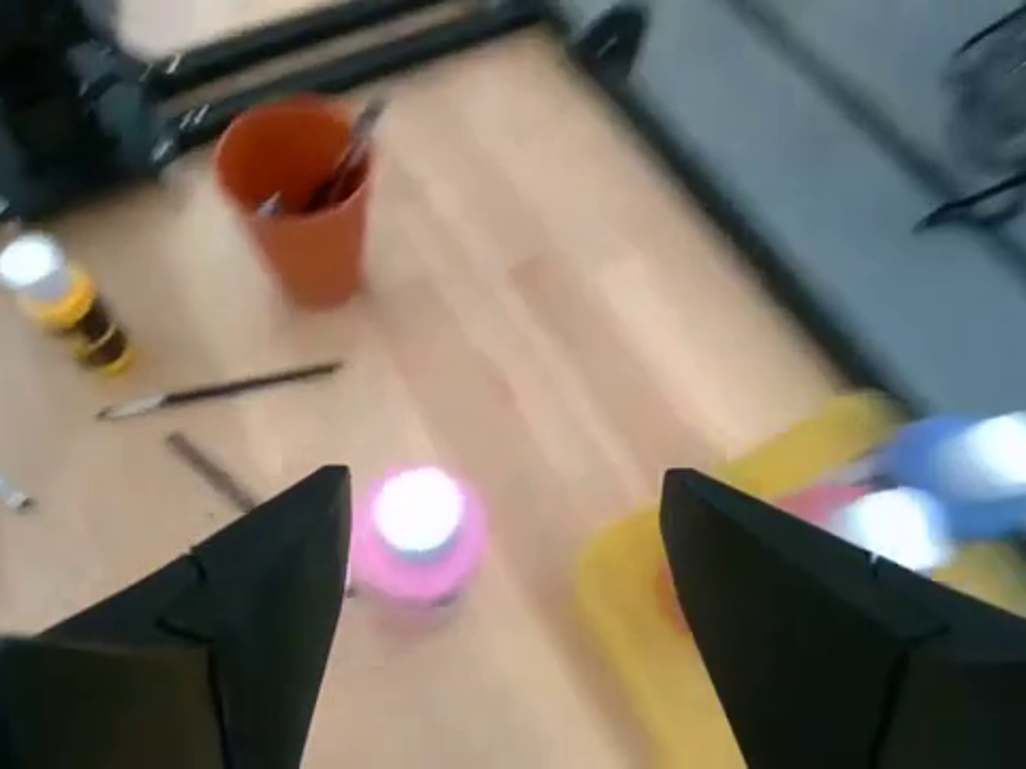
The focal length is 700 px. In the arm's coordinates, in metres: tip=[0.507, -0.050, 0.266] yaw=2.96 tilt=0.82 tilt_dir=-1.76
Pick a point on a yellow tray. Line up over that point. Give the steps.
Yellow tray: at (646, 641)
Spot straight below the gripper: (465, 652)
Offset right in the image ≈ 0.096 m
Offset up in the image ≈ 0.005 m
Image right, in the arm's axes = (cos(yaw), sin(yaw)) = (cos(2.96), sin(2.96)) = (-0.984, 0.181)
Image up, in the arm's axes = (-sin(yaw), cos(yaw)) = (-0.181, -0.984)
Move = offset right * image right + offset up * image up = 0.096 * (-0.984, 0.181) + 0.005 * (-0.181, -0.984) = (-0.095, 0.012) m
New position = tip + move = (0.507, -0.050) + (-0.095, 0.012) = (0.412, -0.038) m
Length of the move = sqrt((-0.095)^2 + 0.012^2) = 0.096 m
Lined up to begin with (within 0.02 m)? 0.096 >= 0.02, so no
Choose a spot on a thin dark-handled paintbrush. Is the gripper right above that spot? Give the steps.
Thin dark-handled paintbrush: at (219, 391)
Spot straight below the gripper: (465, 652)
Offset right in the image ≈ -0.145 m
Offset up in the image ≈ 0.143 m
Image right, in the arm's axes = (cos(yaw), sin(yaw)) = (cos(2.96), sin(2.96)) = (-0.984, 0.181)
Image up, in the arm's axes = (-sin(yaw), cos(yaw)) = (-0.181, -0.984)
Move = offset right * image right + offset up * image up = -0.145 * (-0.984, 0.181) + 0.143 * (-0.181, -0.984) = (0.117, -0.167) m
New position = tip + move = (0.507, -0.050) + (0.117, -0.167) = (0.624, -0.217) m
Length of the move = sqrt(0.117^2 + (-0.167)^2) = 0.204 m
Lined up (within 0.02 m)? 0.204 >= 0.02, so no
